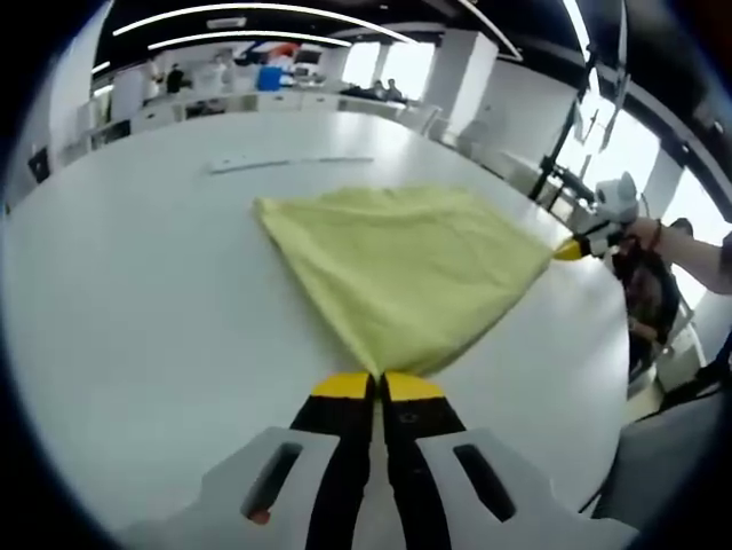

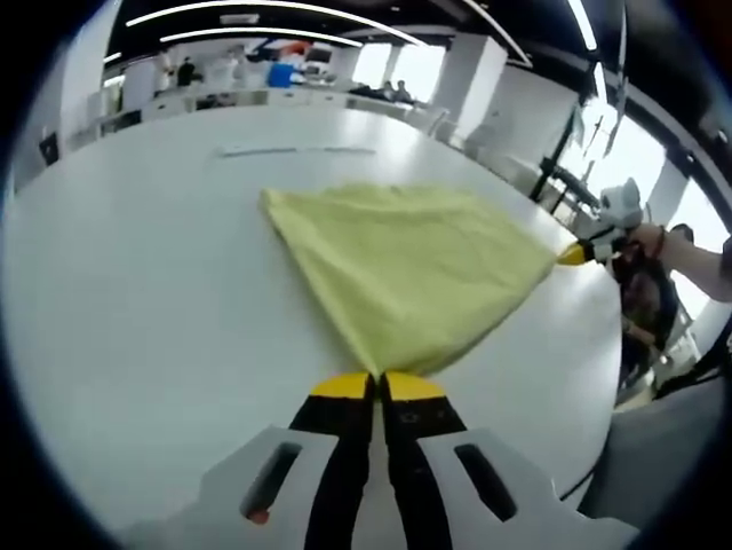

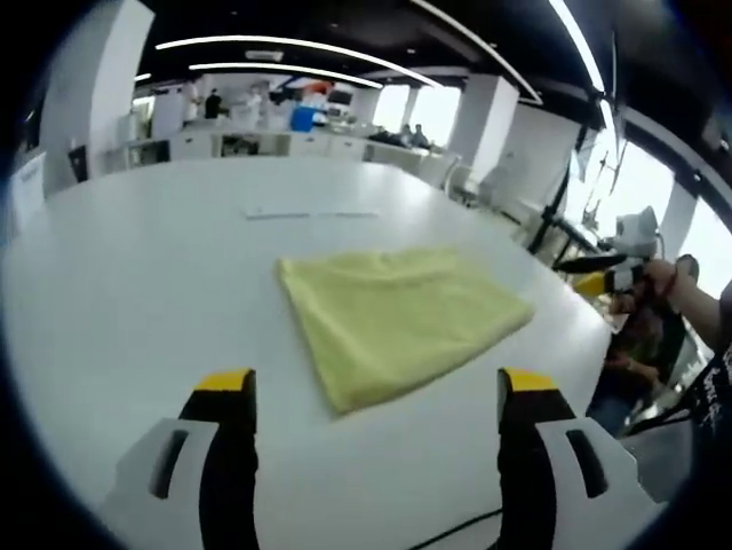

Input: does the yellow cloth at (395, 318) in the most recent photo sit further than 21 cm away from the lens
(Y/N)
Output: Y
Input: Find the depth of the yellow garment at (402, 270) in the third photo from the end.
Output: around 18.9 cm
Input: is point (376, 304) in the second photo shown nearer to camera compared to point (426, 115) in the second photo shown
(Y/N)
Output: Y
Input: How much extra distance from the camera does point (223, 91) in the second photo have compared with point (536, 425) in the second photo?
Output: around 117.3 cm
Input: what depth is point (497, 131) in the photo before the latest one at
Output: around 375.3 cm
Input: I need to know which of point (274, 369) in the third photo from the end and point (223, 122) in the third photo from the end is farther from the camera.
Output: point (223, 122) in the third photo from the end
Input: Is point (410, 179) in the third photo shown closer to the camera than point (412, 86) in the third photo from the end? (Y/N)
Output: Y
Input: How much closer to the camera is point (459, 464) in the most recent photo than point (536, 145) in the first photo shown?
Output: 309.8 cm
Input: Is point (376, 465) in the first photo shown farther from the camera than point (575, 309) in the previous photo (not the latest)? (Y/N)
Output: N
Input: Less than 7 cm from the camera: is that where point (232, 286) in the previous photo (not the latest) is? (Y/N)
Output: N
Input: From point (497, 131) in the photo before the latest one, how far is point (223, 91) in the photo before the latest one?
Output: around 456.0 cm
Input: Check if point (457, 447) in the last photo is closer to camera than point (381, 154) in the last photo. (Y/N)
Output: Y
